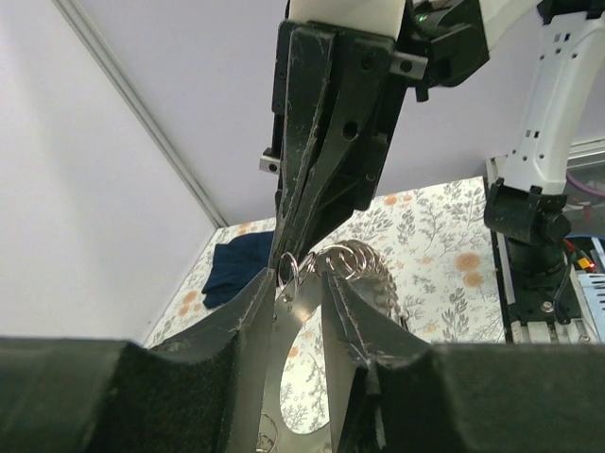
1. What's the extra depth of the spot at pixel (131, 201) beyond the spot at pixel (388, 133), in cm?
64.3 centimetres more distance.
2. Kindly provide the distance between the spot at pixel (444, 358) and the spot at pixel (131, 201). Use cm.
That's roughly 92.8 centimetres.
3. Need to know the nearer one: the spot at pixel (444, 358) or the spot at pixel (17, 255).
The spot at pixel (444, 358) is nearer the lens.
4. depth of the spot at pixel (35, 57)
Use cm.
Approximately 71.1 centimetres.
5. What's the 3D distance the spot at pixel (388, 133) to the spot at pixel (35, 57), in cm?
Somewhere around 81.2 centimetres.
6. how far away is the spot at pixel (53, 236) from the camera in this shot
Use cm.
It's roughly 69.3 centimetres from the lens.
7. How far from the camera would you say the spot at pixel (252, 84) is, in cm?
It's about 80.9 centimetres away.
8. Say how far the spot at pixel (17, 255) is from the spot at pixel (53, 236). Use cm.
Roughly 7.0 centimetres in a straight line.
